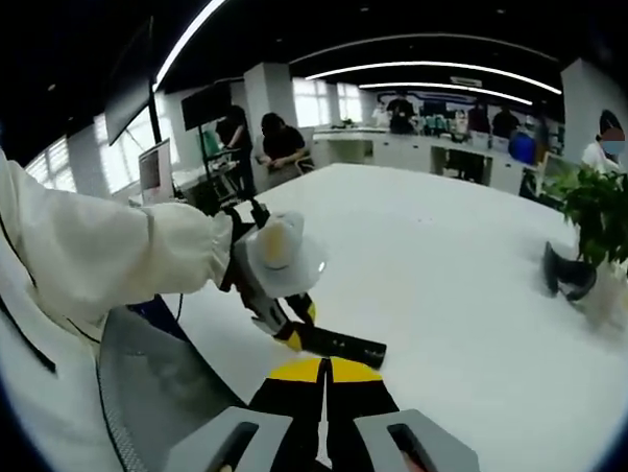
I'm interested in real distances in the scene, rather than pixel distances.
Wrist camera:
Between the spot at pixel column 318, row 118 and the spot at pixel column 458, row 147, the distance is 3.119 m.
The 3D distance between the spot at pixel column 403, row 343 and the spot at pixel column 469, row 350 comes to 0.109 m.
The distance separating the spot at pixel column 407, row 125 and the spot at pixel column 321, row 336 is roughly 3.706 m.
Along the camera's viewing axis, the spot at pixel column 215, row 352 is 0.295 m out.
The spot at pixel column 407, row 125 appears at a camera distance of 3.052 m.
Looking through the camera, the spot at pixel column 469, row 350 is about 0.231 m away.
